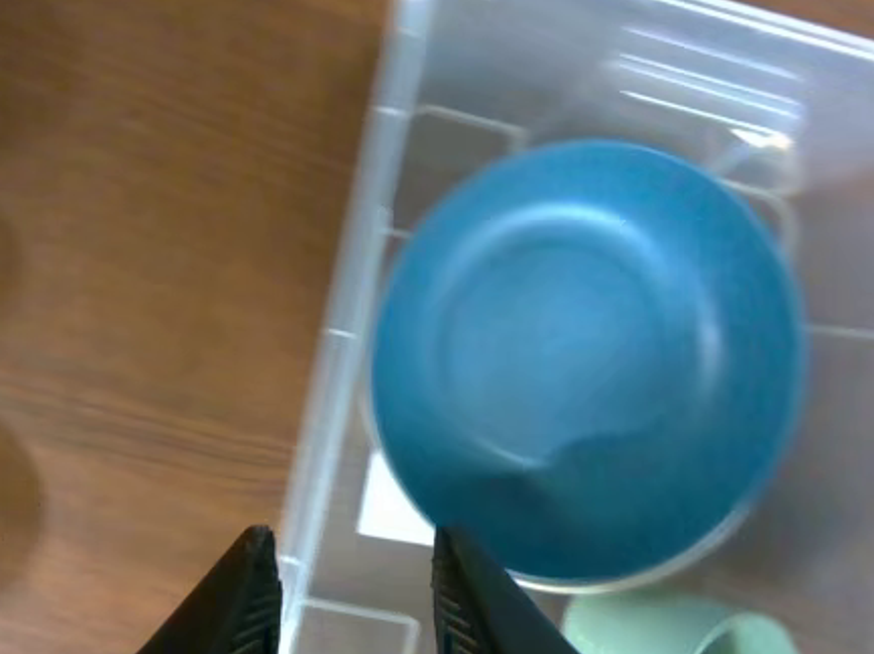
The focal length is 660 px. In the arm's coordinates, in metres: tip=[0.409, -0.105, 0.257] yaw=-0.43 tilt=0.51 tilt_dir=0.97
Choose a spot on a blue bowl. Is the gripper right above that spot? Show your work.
Blue bowl: pixel (588, 376)
Going straight down, the gripper lands at: (312, 409)
Offset right in the image ~ 0.146 m
Offset up in the image ~ 0.020 m
Image right, in the arm's axes = (cos(yaw), sin(yaw)) = (cos(-0.43), sin(-0.43)) = (0.909, -0.417)
Image up, in the arm's axes = (-sin(yaw), cos(yaw)) = (0.417, 0.909)
Move = offset right * image right + offset up * image up = 0.146 * (0.909, -0.417) + 0.020 * (0.417, 0.909) = (0.141, -0.043) m
New position = tip + move = (0.409, -0.105) + (0.141, -0.043) = (0.550, -0.148) m
Distance to move = sqrt(0.141**2 + (-0.043)**2) = 0.147 m
Lined up (within 0.02 m)? 0.147 >= 0.02, so no
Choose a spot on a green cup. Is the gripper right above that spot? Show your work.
Green cup: pixel (665, 638)
Going straight down, the gripper lands at: (312, 409)
Offset right in the image ~ 0.172 m
Offset up in the image ~ -0.107 m
Image right, in the arm's axes = (cos(yaw), sin(yaw)) = (cos(-0.43), sin(-0.43)) = (0.909, -0.417)
Image up, in the arm's axes = (-sin(yaw), cos(yaw)) = (0.417, 0.909)
Move = offset right * image right + offset up * image up = 0.172 * (0.909, -0.417) + (-0.107) * (0.417, 0.909) = (0.112, -0.169) m
New position = tip + move = (0.409, -0.105) + (0.112, -0.169) = (0.521, -0.274) m
Distance to move = sqrt(0.112**2 + (-0.169)**2) = 0.203 m
Lined up (within 0.02 m)? 0.203 >= 0.02, so no
